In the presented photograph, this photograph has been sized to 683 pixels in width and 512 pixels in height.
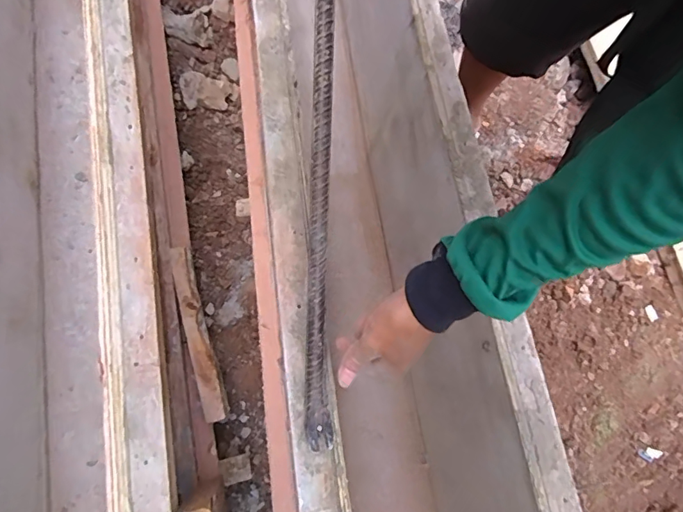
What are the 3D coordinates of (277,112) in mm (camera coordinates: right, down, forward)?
(-84, -186, 602)

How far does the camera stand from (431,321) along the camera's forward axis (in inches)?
14.92

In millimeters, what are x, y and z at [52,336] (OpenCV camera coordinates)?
(-480, 134, 770)

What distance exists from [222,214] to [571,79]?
1.226 metres

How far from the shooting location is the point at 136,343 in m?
0.522

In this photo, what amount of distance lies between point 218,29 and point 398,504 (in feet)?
3.646

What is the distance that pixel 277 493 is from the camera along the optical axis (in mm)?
724

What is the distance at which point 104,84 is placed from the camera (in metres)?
0.617

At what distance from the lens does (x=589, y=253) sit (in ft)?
1.022

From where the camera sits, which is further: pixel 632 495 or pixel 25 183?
pixel 632 495

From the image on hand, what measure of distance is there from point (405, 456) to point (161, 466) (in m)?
0.413

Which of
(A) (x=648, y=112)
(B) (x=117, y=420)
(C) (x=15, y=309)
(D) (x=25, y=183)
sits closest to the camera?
(A) (x=648, y=112)

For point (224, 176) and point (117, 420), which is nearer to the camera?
point (117, 420)

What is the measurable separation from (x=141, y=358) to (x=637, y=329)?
1.173 meters

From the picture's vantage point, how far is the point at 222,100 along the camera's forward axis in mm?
1096

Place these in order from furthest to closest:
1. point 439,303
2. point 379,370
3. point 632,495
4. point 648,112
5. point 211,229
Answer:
point 632,495 → point 211,229 → point 379,370 → point 439,303 → point 648,112

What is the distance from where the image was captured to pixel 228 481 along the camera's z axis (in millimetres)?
784

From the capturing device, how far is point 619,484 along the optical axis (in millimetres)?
1119

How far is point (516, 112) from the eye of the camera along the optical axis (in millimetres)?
1240

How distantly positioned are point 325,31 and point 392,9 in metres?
0.404

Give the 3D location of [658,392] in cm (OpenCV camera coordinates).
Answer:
(80.9, 34.7, 118.1)

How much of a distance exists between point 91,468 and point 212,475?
189mm

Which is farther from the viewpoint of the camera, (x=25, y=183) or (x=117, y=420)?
(x=25, y=183)
